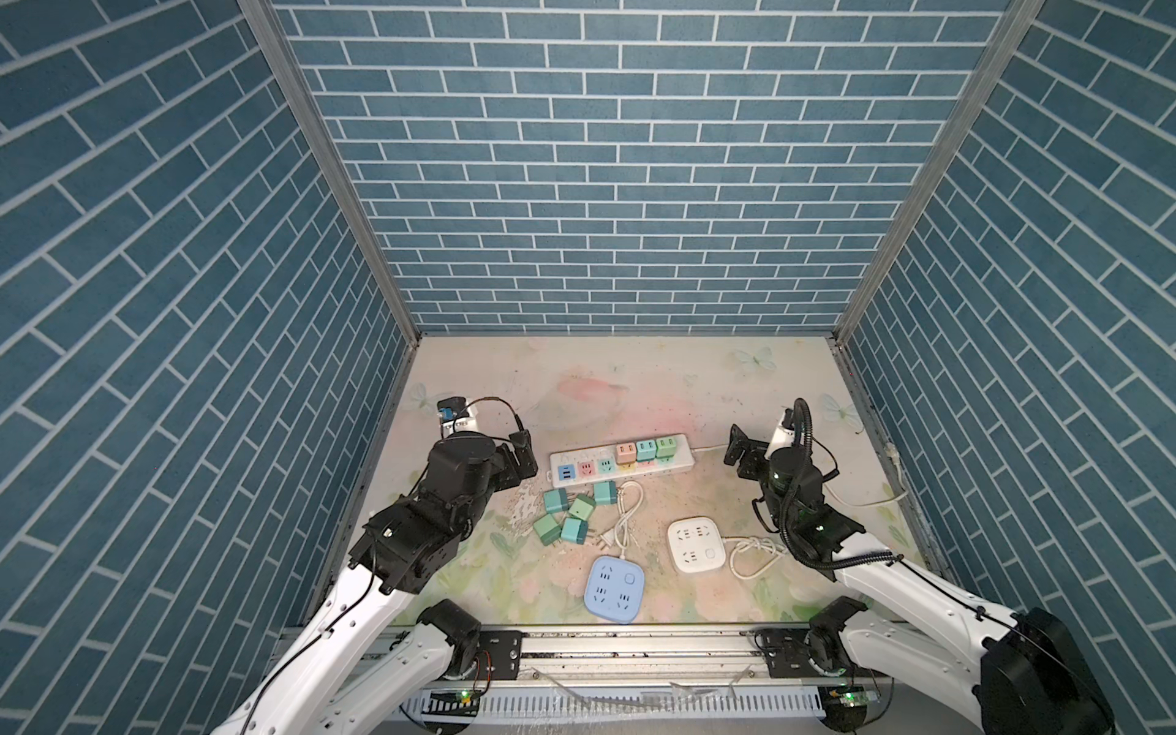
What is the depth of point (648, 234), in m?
1.038
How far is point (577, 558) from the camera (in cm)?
85.7
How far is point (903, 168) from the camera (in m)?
0.926
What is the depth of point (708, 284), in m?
1.143
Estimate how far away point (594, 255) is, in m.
1.081
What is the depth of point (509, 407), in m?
0.607
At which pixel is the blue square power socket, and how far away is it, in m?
(615, 585), 0.801 m
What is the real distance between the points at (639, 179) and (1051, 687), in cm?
94.1
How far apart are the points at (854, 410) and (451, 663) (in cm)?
98.7
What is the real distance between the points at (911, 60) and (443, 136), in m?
0.851
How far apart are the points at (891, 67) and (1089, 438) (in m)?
0.670
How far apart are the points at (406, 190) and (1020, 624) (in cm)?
116.5
